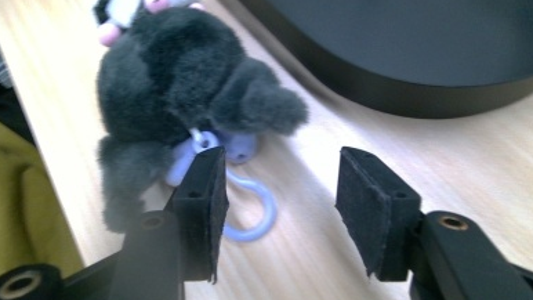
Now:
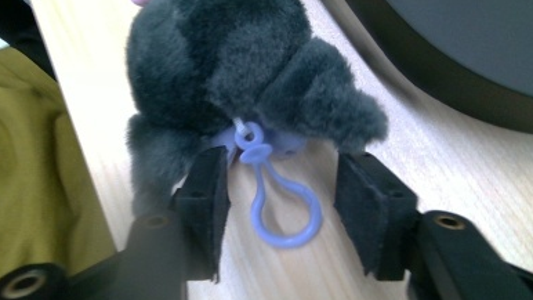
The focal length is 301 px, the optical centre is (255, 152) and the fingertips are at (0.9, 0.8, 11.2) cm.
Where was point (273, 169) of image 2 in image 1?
[230, 171]
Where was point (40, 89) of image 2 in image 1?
[7, 146]
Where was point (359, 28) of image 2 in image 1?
[289, 57]
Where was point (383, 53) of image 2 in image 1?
[309, 72]
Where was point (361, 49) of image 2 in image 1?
[292, 72]
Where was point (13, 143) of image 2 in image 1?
out of view
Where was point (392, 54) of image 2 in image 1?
[316, 72]
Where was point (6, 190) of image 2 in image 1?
out of view
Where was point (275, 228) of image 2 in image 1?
[236, 223]
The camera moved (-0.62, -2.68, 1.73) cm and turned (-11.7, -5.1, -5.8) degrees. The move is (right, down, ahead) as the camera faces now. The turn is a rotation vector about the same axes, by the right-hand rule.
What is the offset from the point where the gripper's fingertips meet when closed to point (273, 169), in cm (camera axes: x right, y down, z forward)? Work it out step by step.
Same point in image 1: (230, 171)
Lens distortion: small
Corrected for the turn = (230, 171) rotated by (11.7, 5.1, 5.8) degrees = (258, 108)
Disparity in y = 108 - 169 = -61 px
Pixels from centre = 108 - 152 = -44 px
Depth = (focal length * move down - pixels from centre * move ahead) / disparity = (301 * (-2.68) - (-44) * 1.73) / (-61) = (-806.68 - (-76.12)) / (-61) = -730.56 / (-61) = 12.0 cm
Right of the camera = (x - centre x) * depth / focal length = (273 - 255) * 12.0 / 301 = 0.7 cm
Down from the camera = (y - centre y) * depth / focal length = (169 - 152) * 12.0 / 301 = 0.7 cm
Offset = (right, down, depth) - fingertips = (0.7, 0.7, 12.0) - (0.9, 0.8, 11.2) = (-0.2, -0.1, 0.8) cm
Is that point where the fingertips would close? maybe
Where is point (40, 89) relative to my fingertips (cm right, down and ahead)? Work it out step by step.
Same point in image 1: (7, 146)
Lens distortion: small
Corrected for the turn = (7, 146) rotated by (11.7, 5.1, 5.8) degrees = (47, 63)
Disparity in y = 63 - 89 = -26 px
Pixels from centre = 63 - 152 = -89 px
Depth = (focal length * move down - pixels from centre * move ahead) / disparity = (301 * (-2.68) - (-89) * 1.73) / (-26) = (-806.68 - (-153.97)) / (-26) = -652.71 / (-26) = 25.1 cm
Right of the camera ≈ -18.1 cm
Down from the camera ≈ -5.4 cm
Offset = (right, down, depth) - fingertips = (-18.1, -5.4, 25.1) - (0.9, 0.8, 11.2) = (-19.0, -6.2, 13.9) cm
Is that point where the fingertips would close? no
